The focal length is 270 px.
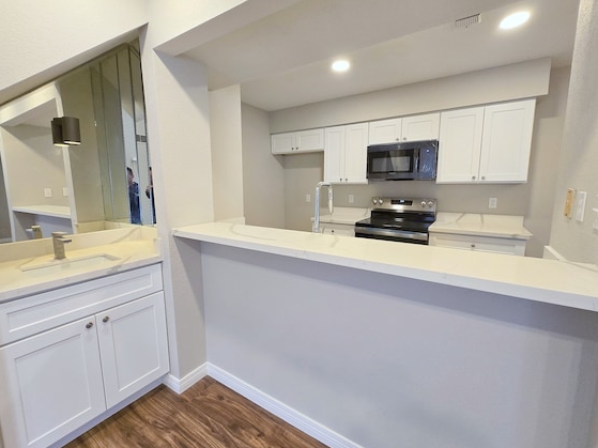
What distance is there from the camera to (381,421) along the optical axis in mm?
1320

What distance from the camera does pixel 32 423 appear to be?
1281 millimetres

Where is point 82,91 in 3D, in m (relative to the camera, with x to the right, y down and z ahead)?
(-1.58, -0.97, 1.95)

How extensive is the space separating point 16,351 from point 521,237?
11.9 feet

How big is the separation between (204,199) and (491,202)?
3116 mm

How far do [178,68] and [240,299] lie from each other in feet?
4.89

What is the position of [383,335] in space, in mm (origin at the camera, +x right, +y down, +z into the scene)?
(376, 497, 1243)

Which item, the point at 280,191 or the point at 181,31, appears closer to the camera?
the point at 181,31

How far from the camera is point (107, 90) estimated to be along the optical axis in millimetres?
2061

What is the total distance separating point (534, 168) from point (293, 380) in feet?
10.7

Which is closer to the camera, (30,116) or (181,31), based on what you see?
(181,31)

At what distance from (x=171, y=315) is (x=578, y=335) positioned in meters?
1.97

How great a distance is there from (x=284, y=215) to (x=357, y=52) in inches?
110

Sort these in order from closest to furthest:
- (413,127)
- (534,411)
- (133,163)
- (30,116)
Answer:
(534,411)
(30,116)
(133,163)
(413,127)

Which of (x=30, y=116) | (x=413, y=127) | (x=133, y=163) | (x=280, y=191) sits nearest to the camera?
(x=30, y=116)

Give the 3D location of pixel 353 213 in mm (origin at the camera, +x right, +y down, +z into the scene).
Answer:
(786, -158, 4014)

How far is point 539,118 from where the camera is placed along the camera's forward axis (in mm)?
2921

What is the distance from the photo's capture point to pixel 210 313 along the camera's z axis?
1.95 meters

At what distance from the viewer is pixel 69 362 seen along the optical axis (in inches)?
54.5

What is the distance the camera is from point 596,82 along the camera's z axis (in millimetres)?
972

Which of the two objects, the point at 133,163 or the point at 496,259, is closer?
the point at 496,259

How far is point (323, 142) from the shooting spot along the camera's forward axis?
151 inches

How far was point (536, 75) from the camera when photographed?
8.49 ft
